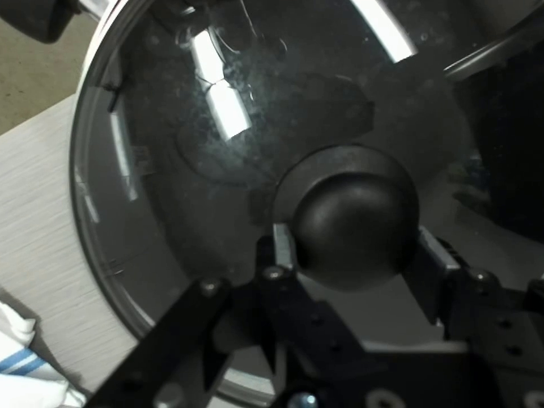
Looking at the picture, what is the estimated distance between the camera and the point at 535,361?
8.5 centimetres

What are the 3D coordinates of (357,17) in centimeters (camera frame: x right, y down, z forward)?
(3.7, -8.1, 18.0)

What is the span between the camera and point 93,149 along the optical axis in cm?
19.7

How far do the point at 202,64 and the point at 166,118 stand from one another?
30 mm

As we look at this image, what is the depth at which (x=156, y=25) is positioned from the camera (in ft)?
0.603

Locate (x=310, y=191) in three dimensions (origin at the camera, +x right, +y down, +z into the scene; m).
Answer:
(0.014, -0.004, 0.150)

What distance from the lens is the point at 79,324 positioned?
0.345 m

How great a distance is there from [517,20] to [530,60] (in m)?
0.018

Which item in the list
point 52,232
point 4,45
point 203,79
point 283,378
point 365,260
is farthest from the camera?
point 4,45

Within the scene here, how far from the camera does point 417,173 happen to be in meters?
0.196

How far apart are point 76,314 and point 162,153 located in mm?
213

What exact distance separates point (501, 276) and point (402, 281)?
0.049 meters

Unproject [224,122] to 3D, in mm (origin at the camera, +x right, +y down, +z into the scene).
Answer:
(-22, -38, 193)

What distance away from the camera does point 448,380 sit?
8.8cm

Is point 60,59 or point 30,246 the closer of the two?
point 30,246

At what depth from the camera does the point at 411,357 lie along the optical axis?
9.5 centimetres

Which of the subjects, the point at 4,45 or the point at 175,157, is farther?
the point at 4,45

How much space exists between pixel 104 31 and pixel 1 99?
4.173ft

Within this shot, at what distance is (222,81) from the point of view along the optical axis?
0.620 feet

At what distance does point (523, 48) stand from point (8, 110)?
1380 mm

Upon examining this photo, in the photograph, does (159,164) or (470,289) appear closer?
(470,289)

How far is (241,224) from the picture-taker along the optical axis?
20.4cm

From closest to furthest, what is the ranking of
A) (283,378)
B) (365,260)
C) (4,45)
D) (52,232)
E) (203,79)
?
(283,378), (365,260), (203,79), (52,232), (4,45)
